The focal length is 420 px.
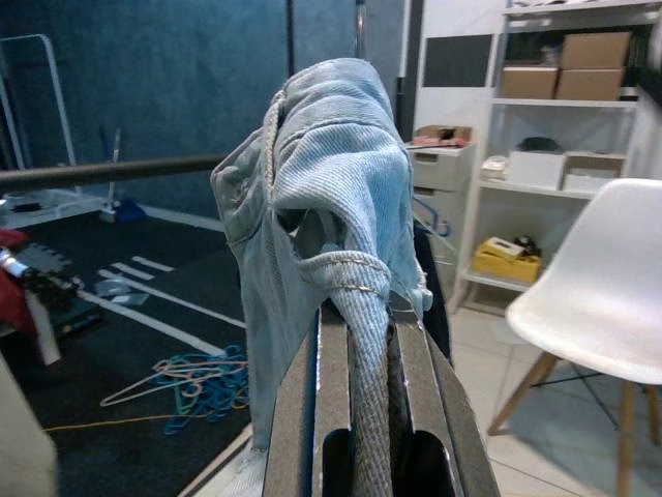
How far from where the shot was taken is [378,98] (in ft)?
0.50

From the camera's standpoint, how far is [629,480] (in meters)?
1.03

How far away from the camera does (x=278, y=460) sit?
0.204 feet

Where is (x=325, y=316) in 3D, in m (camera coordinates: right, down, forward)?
(-0.002, 0.013, 0.081)

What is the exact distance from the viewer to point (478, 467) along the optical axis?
2.40 inches

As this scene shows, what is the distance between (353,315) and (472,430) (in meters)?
0.03

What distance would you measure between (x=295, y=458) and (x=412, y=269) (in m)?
0.09

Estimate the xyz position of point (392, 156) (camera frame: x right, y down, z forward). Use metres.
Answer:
(0.017, -0.026, 0.122)

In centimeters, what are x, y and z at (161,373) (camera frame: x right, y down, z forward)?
(-52.9, 38.8, 128.9)

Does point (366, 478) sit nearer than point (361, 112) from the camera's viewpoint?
Yes

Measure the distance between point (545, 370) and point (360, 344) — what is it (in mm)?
1252

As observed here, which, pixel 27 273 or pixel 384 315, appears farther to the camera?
pixel 27 273

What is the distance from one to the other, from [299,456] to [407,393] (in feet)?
0.06

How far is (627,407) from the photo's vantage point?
1033 mm

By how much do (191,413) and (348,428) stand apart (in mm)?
1232

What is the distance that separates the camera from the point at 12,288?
1071 millimetres

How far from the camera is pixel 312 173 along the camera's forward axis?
111mm

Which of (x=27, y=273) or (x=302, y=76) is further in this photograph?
(x=27, y=273)

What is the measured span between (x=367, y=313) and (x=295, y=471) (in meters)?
0.03

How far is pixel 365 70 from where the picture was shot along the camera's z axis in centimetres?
16.0

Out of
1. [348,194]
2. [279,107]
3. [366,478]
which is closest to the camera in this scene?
[366,478]

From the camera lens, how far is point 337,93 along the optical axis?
0.470 ft

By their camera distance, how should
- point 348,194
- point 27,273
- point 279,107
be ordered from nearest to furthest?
point 348,194, point 279,107, point 27,273
